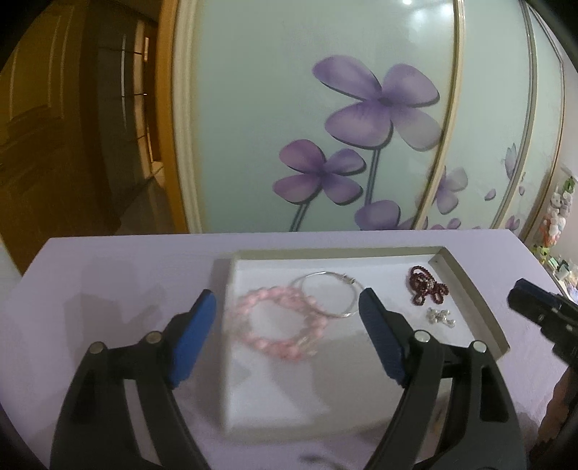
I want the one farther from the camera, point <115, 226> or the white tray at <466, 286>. point <115, 226>
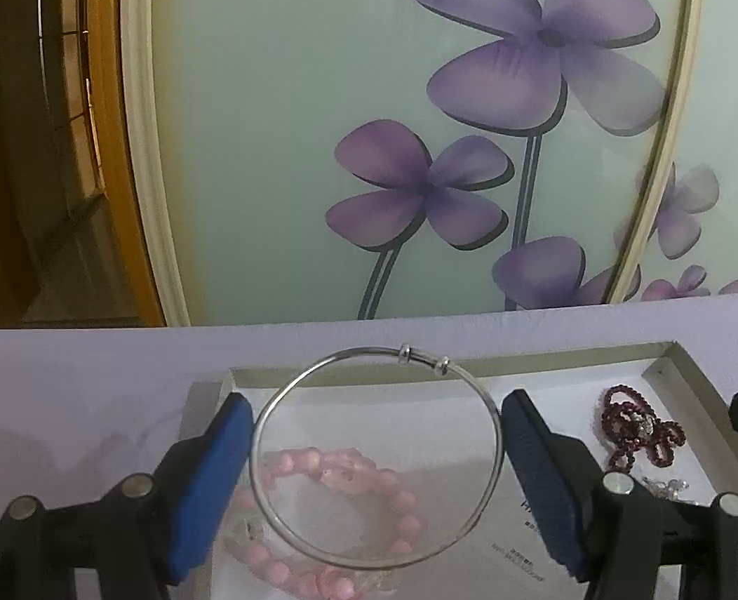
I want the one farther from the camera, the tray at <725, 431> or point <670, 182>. point <670, 182>
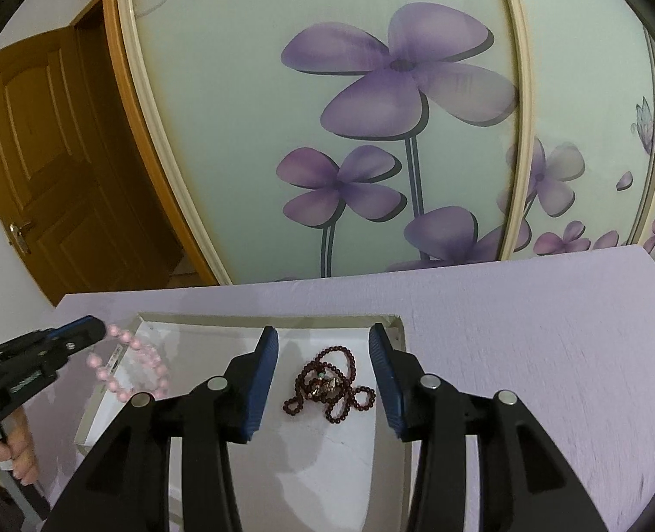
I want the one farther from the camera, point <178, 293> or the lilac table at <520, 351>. point <178, 293>
